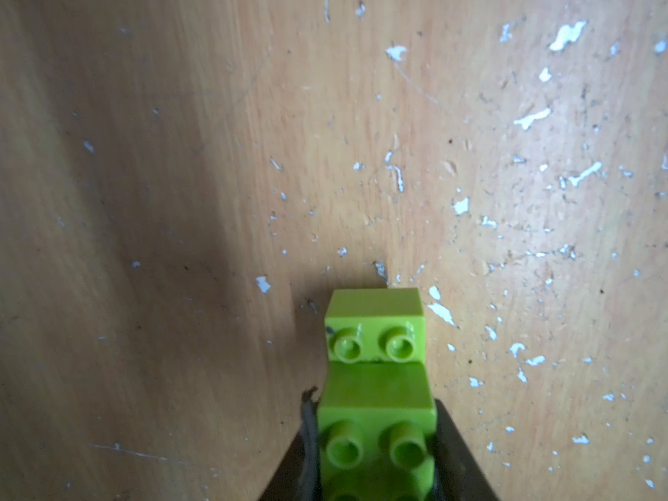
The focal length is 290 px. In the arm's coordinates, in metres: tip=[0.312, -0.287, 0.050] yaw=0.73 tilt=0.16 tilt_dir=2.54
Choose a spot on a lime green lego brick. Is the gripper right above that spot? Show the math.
Lime green lego brick: pixel (374, 320)
Going straight down, the gripper lands at: (372, 414)
Gap right in the image: about 0.001 m
Gap up in the image: about 0.034 m
Image right, in the arm's axes = (cos(yaw), sin(yaw)) = (cos(0.73), sin(0.73)) = (0.745, 0.667)
Image up, in the arm's axes = (-sin(yaw), cos(yaw)) = (-0.667, 0.745)
Move = gap right * image right + gap up * image up = 0.001 * (0.745, 0.667) + 0.034 * (-0.667, 0.745) = (-0.022, 0.026) m
Goal = tip + move = (0.312, -0.287) + (-0.022, 0.026) = (0.290, -0.261) m
Length of the move = sqrt((-0.022)^2 + 0.026^2) = 0.034 m
Lined up (within 0.02 m)? 0.034 >= 0.02, so no
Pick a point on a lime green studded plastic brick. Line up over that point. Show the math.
Lime green studded plastic brick: pixel (377, 406)
Going straight down, the gripper lands at: (372, 414)
Gap right in the image: about 0.002 m
Gap up in the image: about 0.022 m
Image right, in the arm's axes = (cos(yaw), sin(yaw)) = (cos(0.73), sin(0.73)) = (0.745, 0.667)
Image up, in the arm's axes = (-sin(yaw), cos(yaw)) = (-0.667, 0.745)
Move = gap right * image right + gap up * image up = 0.002 * (0.745, 0.667) + 0.022 * (-0.667, 0.745) = (-0.013, 0.018) m
Goal = tip + move = (0.312, -0.287) + (-0.013, 0.018) = (0.299, -0.269) m
Length of the move = sqrt((-0.013)^2 + 0.018^2) = 0.022 m
Lined up already (within 0.02 m)? 0.022 >= 0.02, so no
